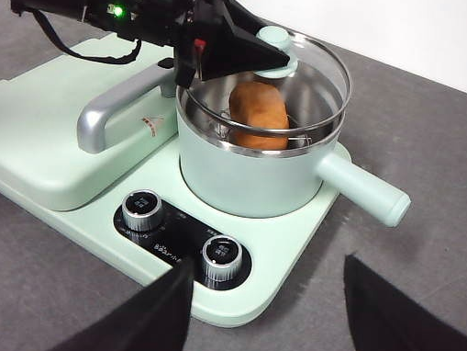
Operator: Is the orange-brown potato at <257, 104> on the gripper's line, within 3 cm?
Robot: Yes.
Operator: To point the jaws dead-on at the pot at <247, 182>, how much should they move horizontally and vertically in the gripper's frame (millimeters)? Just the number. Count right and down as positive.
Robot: -19, 67
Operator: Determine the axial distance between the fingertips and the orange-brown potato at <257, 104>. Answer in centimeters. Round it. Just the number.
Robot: 27
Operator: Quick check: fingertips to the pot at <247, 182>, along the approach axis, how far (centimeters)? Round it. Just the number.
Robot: 23
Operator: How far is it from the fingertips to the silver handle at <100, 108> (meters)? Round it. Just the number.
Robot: 0.30
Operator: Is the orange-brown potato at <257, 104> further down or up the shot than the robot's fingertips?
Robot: Up.
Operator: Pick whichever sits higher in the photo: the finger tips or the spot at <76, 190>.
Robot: The spot at <76, 190>.
